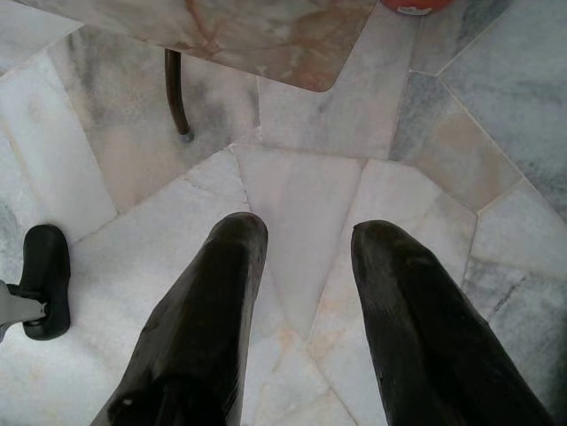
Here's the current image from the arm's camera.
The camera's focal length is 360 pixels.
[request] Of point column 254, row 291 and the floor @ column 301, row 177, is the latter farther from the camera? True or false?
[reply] True
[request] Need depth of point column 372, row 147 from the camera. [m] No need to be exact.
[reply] 0.66 m
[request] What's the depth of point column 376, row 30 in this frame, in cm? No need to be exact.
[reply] 66 cm
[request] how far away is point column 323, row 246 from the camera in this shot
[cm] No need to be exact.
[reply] 65 cm
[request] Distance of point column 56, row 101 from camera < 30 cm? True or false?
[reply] False
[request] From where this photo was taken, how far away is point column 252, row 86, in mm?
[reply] 642 mm
